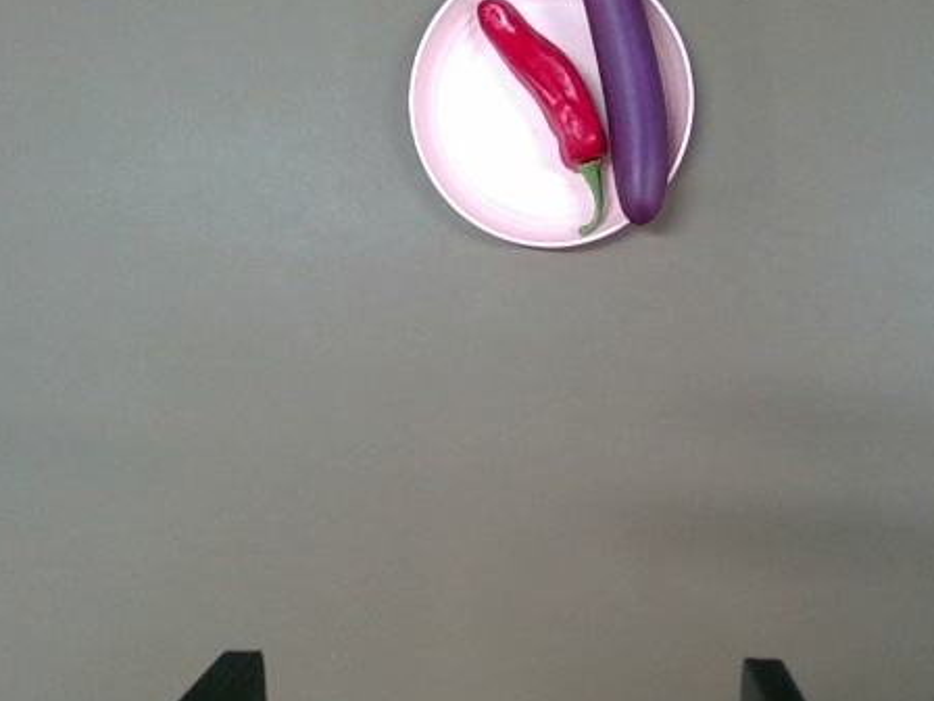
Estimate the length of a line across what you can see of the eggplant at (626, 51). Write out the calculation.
Physical size ≈ 3.8 cm
Edge pixels: (596, 57), (653, 46)
Size in pixels = √((653 - 596)² + (57 - 46)²) = 58 px
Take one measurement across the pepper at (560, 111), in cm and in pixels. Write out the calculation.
Physical size ≈ 14.9 cm
Edge pixels: (507, 2), (604, 201)
Size in pixels = √((604 - 507)² + (201 - 2)²) = 221 px
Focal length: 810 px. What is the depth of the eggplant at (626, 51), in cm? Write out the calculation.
Depth = focal length · physical size / size in pixels = 810 · 3.8 / 58 = 53.1 cm
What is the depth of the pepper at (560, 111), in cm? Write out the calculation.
Depth = focal length · physical size / size in pixels = 810 · 14.9 / 221 = 54.6 cm
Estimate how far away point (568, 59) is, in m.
0.55
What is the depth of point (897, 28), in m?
0.57
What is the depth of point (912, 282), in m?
0.59
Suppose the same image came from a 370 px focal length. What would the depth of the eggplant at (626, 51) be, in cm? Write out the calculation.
Depth = focal length · physical size / size in pixels = 370 · 3.8 / 58 = 24.2 cm
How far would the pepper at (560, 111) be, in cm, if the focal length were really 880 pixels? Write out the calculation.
Depth = focal length · physical size / size in pixels = 880 · 14.9 / 221 = 59.3 cm
